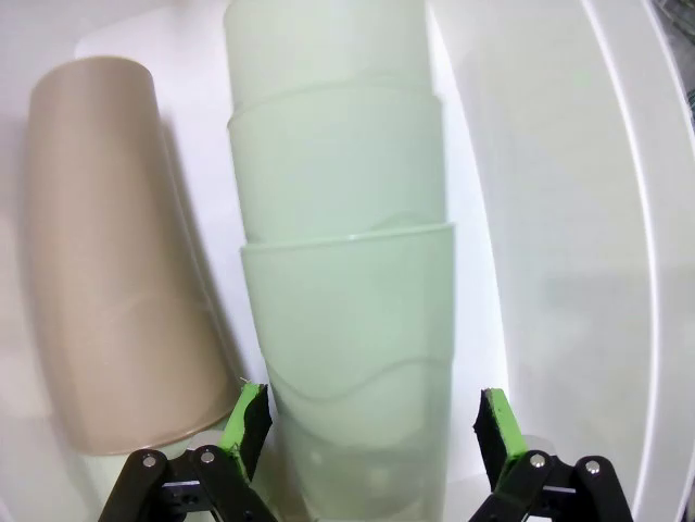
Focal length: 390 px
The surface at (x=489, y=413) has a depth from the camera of 0.114 m.
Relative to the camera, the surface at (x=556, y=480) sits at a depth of 0.081 m.
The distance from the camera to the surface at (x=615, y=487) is 0.069 m.
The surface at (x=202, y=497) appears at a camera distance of 0.086 m.
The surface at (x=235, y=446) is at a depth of 0.099 m.
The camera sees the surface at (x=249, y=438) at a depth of 0.108 m.
